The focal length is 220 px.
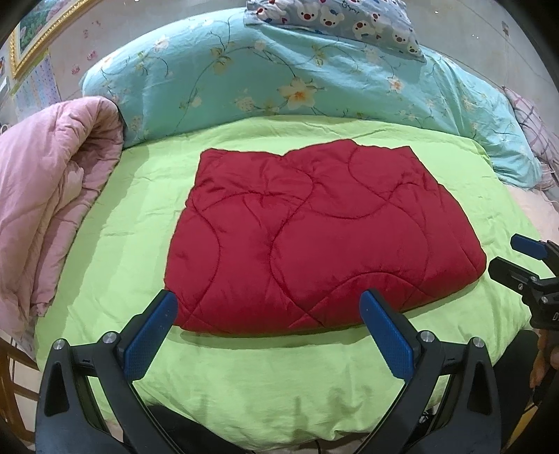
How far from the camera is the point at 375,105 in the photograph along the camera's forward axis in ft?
1.660

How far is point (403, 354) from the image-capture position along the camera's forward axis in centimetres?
6.1

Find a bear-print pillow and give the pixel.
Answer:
[335, 17]

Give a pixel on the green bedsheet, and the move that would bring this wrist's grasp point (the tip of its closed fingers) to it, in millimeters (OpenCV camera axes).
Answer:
(244, 377), offset (-30, 140, 77)

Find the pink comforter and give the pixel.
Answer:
(45,195)

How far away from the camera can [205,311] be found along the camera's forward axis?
0.204 m

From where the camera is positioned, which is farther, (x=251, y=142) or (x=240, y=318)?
(x=251, y=142)

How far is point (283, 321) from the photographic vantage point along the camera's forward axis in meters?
0.208

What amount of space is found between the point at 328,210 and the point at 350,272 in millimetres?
85

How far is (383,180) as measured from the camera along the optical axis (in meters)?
0.284

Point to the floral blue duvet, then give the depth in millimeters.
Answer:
(279, 70), 440 millimeters

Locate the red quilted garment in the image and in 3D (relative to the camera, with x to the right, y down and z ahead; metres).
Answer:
[314, 241], at (0.048, 0.013, 0.231)

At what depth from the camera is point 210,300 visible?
205 millimetres

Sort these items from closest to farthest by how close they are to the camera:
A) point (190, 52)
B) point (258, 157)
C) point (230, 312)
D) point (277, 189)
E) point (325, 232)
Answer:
point (230, 312) < point (325, 232) < point (277, 189) < point (258, 157) < point (190, 52)

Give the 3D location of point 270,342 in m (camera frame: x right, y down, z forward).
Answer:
(0.000, 0.138, 0.236)

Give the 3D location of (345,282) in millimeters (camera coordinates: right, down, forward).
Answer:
(76, 54, 204)

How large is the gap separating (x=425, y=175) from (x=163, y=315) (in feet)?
1.416

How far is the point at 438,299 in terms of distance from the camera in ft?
0.729

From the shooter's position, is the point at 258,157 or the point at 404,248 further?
the point at 258,157

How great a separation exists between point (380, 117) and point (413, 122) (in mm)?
135

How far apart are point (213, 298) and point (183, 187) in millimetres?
321

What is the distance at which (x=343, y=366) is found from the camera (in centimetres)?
20.7
